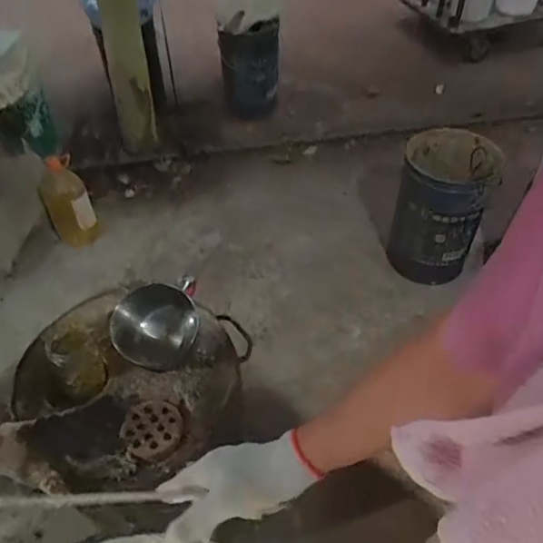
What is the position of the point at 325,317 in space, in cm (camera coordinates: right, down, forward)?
(17.5, 14.9, 166.3)

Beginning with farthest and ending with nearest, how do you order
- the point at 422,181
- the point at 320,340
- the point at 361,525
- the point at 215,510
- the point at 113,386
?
the point at 320,340 → the point at 422,181 → the point at 361,525 → the point at 113,386 → the point at 215,510

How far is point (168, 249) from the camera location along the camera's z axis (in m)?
1.817

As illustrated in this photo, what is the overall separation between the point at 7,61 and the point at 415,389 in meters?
1.376

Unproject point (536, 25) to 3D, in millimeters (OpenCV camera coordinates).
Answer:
(1145, -1063, 2217)

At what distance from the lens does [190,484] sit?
514 millimetres

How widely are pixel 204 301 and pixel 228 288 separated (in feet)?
0.345

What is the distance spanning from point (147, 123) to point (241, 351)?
1.620m

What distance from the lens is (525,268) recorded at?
28.2 cm

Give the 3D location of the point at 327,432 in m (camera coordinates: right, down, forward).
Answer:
(0.053, 0.152, 0.484)

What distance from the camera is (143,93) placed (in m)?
2.097

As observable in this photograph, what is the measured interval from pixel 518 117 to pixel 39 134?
2.124 meters

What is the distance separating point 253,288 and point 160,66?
1.093m

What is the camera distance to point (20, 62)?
4.477 ft

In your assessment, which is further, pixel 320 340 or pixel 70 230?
pixel 70 230

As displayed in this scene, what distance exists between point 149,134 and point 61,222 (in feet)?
2.116

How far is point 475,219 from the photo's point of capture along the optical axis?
63.67 inches

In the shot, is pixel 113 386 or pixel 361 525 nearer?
pixel 113 386

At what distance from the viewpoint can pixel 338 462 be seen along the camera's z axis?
48.7cm

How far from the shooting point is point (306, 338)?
1596 mm

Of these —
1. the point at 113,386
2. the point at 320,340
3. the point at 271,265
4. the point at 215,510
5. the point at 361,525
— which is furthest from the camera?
the point at 271,265

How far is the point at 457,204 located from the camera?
60.27 inches
